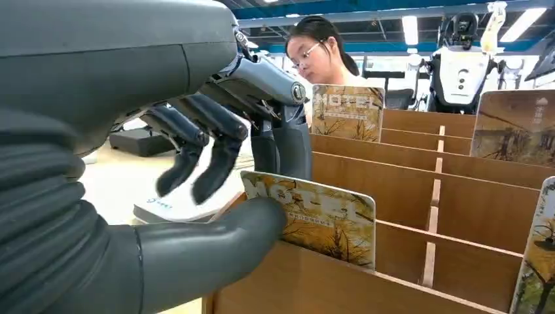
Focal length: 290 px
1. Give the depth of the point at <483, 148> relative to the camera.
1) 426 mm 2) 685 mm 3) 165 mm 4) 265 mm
3)
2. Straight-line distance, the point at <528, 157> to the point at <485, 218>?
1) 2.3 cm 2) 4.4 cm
2)
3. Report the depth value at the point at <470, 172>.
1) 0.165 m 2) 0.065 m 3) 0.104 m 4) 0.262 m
1)
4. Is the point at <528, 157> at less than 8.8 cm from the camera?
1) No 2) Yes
1)
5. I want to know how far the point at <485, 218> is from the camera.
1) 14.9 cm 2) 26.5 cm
1)
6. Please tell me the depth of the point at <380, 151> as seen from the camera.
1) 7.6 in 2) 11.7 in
1)
